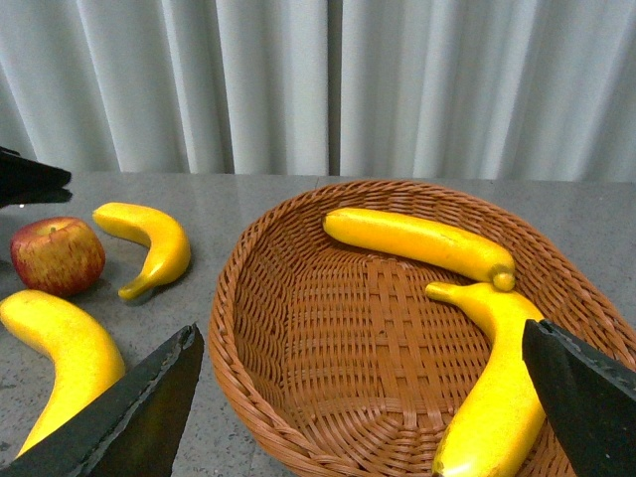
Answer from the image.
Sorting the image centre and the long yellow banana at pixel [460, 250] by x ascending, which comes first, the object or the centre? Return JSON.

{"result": "the centre"}

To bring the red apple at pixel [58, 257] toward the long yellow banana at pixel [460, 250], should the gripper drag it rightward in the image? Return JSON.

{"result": "yes"}

